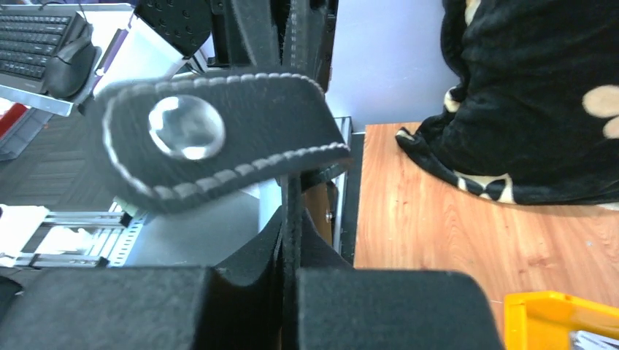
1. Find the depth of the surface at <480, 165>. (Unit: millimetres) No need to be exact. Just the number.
537
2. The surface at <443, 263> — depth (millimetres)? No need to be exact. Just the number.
511
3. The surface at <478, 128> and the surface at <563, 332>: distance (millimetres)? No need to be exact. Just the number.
306
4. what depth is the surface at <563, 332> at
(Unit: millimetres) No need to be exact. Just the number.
413
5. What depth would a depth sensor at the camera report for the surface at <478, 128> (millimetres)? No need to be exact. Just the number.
508
